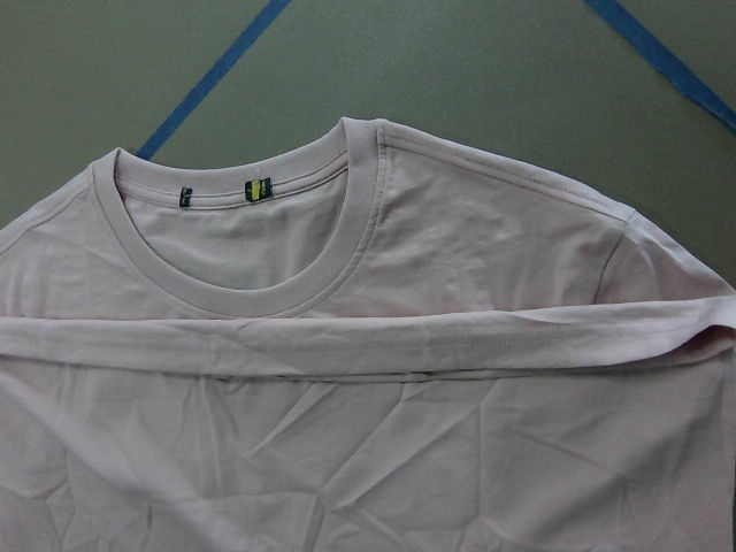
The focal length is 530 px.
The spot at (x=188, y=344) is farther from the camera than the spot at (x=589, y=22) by 7 centimeters.
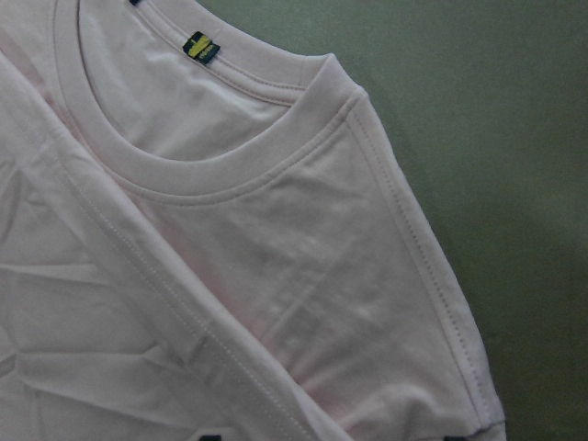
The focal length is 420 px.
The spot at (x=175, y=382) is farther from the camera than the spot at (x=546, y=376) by 4 centimeters.
